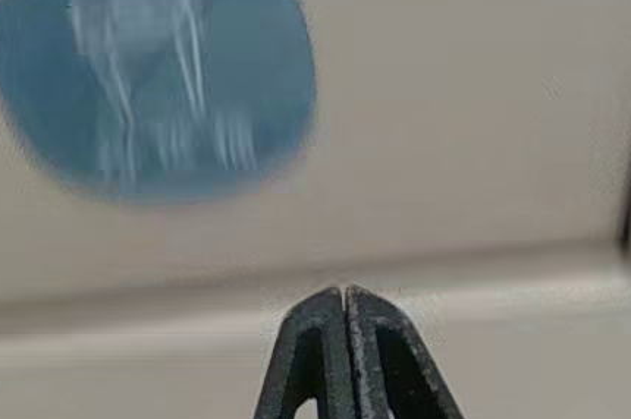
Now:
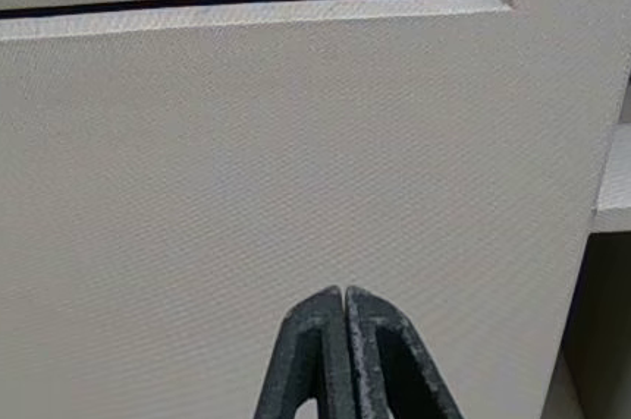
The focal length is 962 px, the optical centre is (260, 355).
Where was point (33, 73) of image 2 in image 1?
[151, 372]
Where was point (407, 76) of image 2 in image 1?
[530, 350]
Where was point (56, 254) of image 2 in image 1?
out of view
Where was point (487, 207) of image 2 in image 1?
out of view
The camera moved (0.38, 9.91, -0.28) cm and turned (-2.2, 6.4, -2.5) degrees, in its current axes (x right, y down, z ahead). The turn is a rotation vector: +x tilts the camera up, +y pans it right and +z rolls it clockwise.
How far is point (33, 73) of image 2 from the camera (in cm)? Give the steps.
Same point in image 1: (151, 372)
Lens distortion: small
Corrected for the turn = (151, 372) rotated by (2.2, -6.4, 2.5) degrees = (40, 328)
Parallax in y = 328 − 73 = 255 px
Pixels from centre = 328 − 355 = -27 px
Depth = (focal length × move down − pixels from centre × move ahead) / parallax = (962 × 9.91 − (-27) × (-0.28)) / 255 = (9533.42 − 7.56) / 255 = 9525.86 / 255 = 37.4 cm
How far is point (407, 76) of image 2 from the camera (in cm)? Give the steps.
Same point in image 1: (530, 350)
Lens distortion: small
Corrected for the turn = (530, 350) rotated by (2.2, -6.4, 2.5) degrees = (418, 323)
Parallax in y = 323 − 76 = 247 px
Pixels from centre = 323 − 355 = -32 px
Depth = (focal length × move down − pixels from centre × move ahead) / parallax = (962 × 9.91 − (-32) × (-0.28)) / 247 = (9533.42 − 8.96) / 247 = 9524.46 / 247 = 38.6 cm
